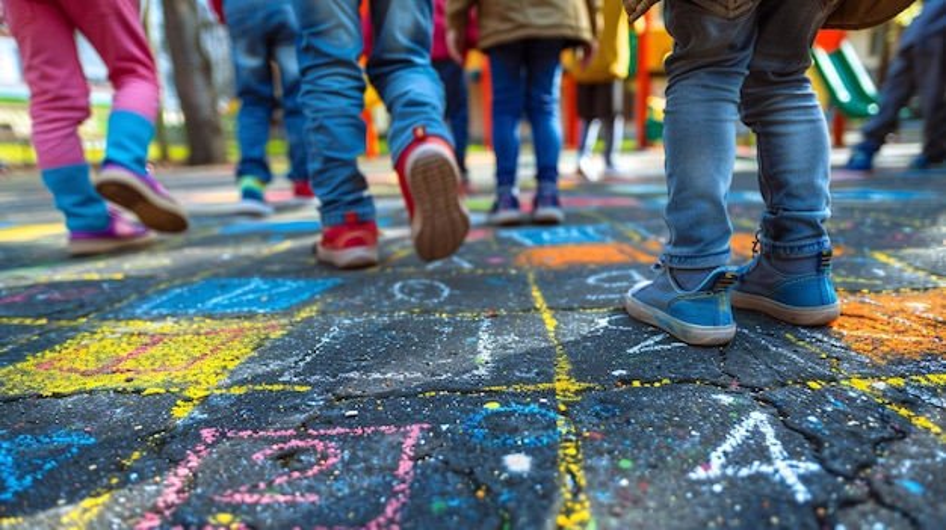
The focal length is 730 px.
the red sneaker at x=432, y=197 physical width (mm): 81
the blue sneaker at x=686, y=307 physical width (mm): 84
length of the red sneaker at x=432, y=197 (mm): 183
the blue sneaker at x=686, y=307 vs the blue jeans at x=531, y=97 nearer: blue sneaker
